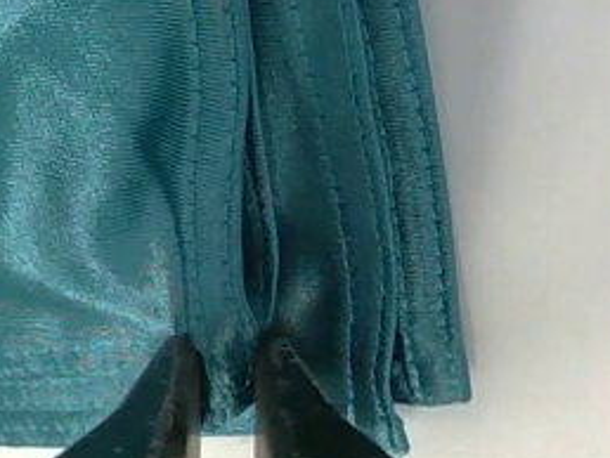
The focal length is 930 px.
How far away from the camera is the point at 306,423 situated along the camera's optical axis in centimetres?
10.5

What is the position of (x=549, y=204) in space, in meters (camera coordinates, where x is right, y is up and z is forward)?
(0.033, 0.003, 0.128)

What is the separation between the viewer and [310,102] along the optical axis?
122mm

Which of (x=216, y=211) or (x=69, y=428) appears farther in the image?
(x=69, y=428)

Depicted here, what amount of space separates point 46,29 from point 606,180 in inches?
3.05

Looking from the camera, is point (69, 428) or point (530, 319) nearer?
point (530, 319)

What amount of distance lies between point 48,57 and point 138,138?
17 mm

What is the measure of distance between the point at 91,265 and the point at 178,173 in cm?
2.5

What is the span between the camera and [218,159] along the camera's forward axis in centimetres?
12.9

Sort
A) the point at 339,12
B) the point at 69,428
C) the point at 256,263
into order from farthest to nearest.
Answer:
the point at 69,428 → the point at 256,263 → the point at 339,12

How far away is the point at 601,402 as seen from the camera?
0.484 feet

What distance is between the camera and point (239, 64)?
0.12m

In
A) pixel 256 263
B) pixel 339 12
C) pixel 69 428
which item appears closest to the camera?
pixel 339 12

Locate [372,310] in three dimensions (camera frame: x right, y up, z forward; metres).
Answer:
(0.010, -0.012, 0.138)

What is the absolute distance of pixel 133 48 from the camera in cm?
12.3

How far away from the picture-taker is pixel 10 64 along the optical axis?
0.13m

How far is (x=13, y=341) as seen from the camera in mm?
163

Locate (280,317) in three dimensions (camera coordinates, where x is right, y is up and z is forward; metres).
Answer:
(-0.004, -0.014, 0.143)

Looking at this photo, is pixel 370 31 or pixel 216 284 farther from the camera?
pixel 216 284

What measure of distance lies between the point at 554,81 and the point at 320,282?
4.4 centimetres

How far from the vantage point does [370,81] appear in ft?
0.39

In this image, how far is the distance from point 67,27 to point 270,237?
4.1cm

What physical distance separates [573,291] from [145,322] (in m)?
0.07
